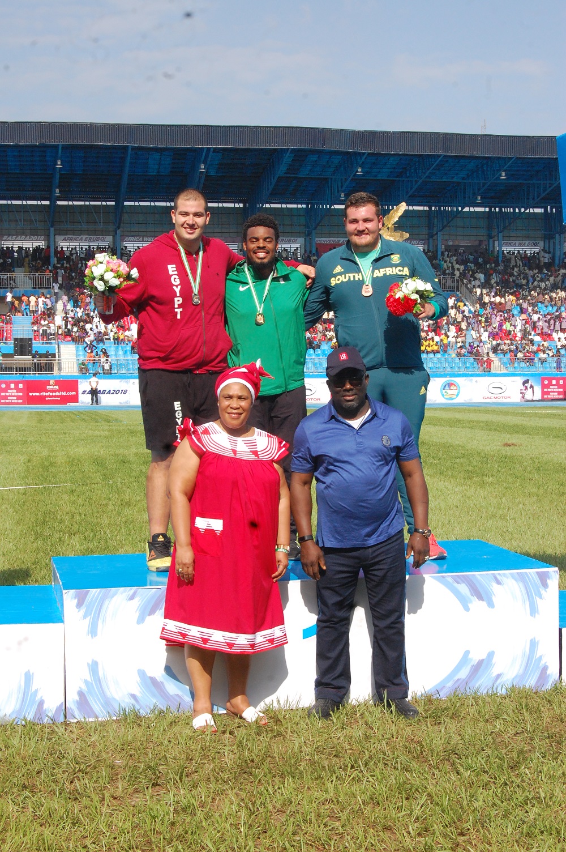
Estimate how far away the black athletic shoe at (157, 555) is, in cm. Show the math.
Opposite edges: (159, 533), (159, 572)
Real span across the line of sight ≈ 19.9 cm
Span in the image = 572 - 533 = 39 px
Focal length ≈ 1420 px
Distance from the camera = focal length × real span / span in the image = 1420 × 19.9 / 39 = 724.6 cm
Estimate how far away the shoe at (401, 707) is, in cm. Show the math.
Opposite edges: (386, 699), (418, 716)
Real span across the line of sight ≈ 17.2 cm
Span in the image = √((418 - 386)² + (716 - 699)²) = 36 px
Distance from the camera = focal length × real span / span in the image = 1420 × 17.2 / 36 = 678.4 cm
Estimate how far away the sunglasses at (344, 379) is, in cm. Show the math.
Opposite edges: (329, 381), (362, 381)
Real span across the line of sight ≈ 15.5 cm
Span in the image = 362 - 329 = 33 px
Distance from the camera = focal length × real span / span in the image = 1420 × 15.5 / 33 = 667.0 cm
